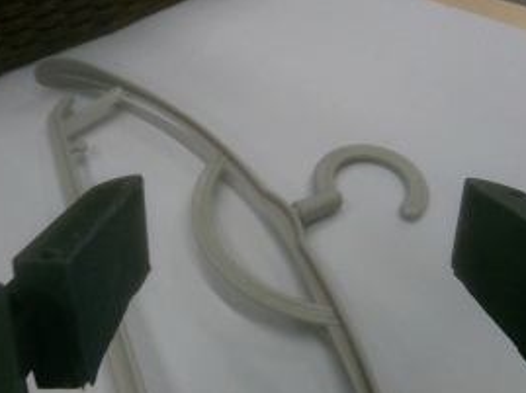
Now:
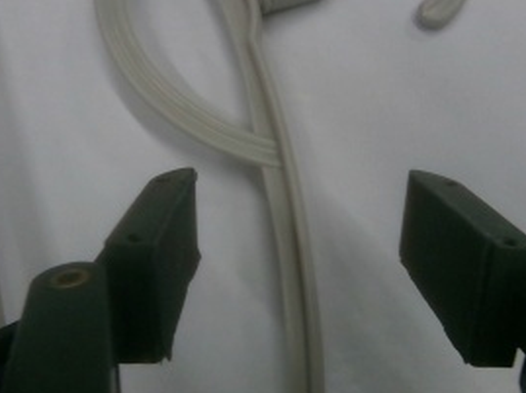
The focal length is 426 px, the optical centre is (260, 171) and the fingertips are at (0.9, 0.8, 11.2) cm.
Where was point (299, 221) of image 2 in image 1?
[363, 360]
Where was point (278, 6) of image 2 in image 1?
[310, 219]
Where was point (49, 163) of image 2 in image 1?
[175, 345]
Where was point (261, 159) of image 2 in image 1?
[325, 320]
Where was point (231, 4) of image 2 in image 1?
[282, 222]
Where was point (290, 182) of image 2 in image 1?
[350, 334]
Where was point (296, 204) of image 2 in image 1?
[358, 349]
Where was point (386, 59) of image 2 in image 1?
[388, 243]
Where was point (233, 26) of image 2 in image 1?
[286, 235]
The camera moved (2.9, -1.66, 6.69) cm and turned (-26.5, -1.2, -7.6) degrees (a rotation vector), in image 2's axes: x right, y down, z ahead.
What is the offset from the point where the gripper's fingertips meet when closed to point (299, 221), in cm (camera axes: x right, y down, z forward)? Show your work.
In image 1: (363, 360)
Lens distortion: small
Corrected for the turn = (363, 360) rotated by (26.5, 1.2, 7.6) degrees = (352, 164)
Parallax in y = 164 - 221 = -57 px
Pixels from centre = 164 - 171 = -7 px
Depth = (focal length · move down - pixels from centre · move ahead) / parallax = (426 · (-1.66) - (-7) · 6.69) / (-57) = (-707.16 - (-46.83)) / (-57) = -660.33 / (-57) = 11.6 cm
Right of the camera = (x - centre x) · depth / focal length = (299 - 260) · 11.6 / 426 = 1.1 cm
Down from the camera = (y - centre y) · depth / focal length = (221 - 171) · 11.6 / 426 = 1.4 cm
Offset = (right, down, depth) - fingertips = (1.1, 1.4, 11.6) - (0.9, 0.8, 11.2) = (0.2, 0.6, 0.4) cm
Between the fingers? yes
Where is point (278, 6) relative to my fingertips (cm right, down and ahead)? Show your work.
In image 1: (310, 219)
Lens distortion: small
Corrected for the turn = (310, 219) rotated by (26.5, 1.2, 7.6) degrees = (329, 23)
Parallax in x = 329 - 278 = 51 px
Pixels from centre = 329 - 260 = 69 px
Depth = (focal length · move right - pixels from centre · move ahead) / parallax = (426 · 2.9 - 69 · 6.69) / 51 = (1235.4 - 461.61) / 51 = 773.79 / 51 = 15.2 cm
Right of the camera = (x - centre x) · depth / focal length = (278 - 260) · 15.2 / 426 = 0.6 cm
Down from the camera = (y - centre y) · depth / focal length = (6 - 171) · 15.2 / 426 = -5.9 cm
Offset = (right, down, depth) - fingertips = (0.6, -5.9, 15.2) - (0.9, 0.8, 11.2) = (-0.3, -6.7, 4.0) cm
Between the fingers? no
